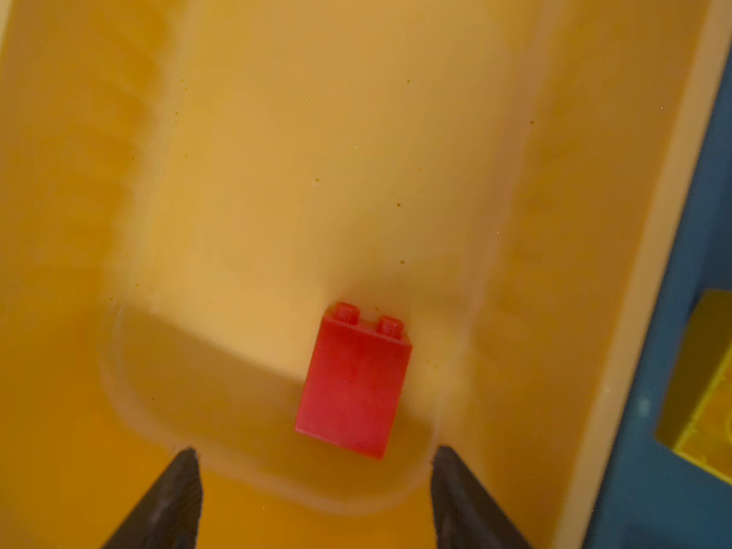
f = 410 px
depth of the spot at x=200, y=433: 16 cm.
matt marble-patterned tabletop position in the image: Not found.
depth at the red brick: 14 cm.
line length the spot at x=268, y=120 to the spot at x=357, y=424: 11 cm.
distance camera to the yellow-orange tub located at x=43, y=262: 12 cm.
